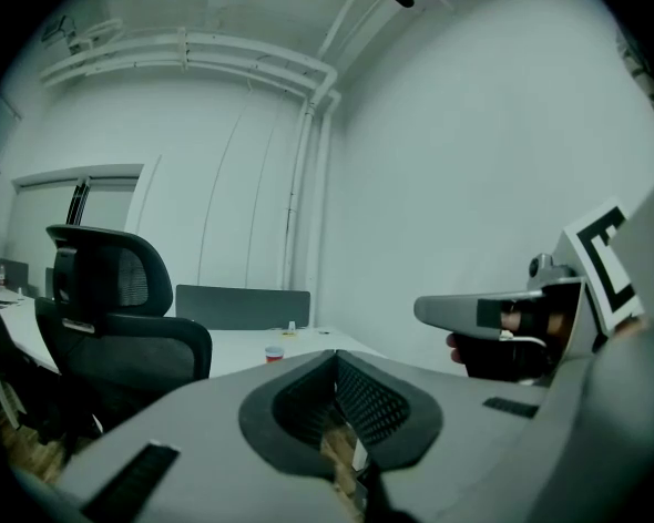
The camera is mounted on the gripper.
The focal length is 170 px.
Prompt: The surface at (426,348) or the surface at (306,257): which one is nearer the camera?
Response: the surface at (426,348)

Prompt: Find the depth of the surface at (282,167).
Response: 1171 mm

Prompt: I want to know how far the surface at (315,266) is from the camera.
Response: 1144 mm

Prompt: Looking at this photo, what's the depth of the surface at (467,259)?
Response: 512 mm

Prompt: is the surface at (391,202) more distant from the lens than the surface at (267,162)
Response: no

